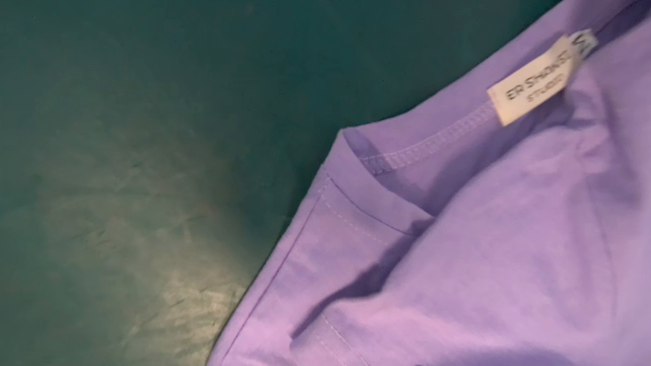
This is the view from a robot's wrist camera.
The width across the white label works out to 0.6 in.
The object referred to as the white label is roughly 2.0 in long.
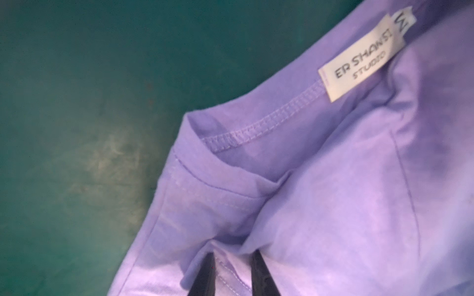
The width across the white neck label works out to 0.6 in.
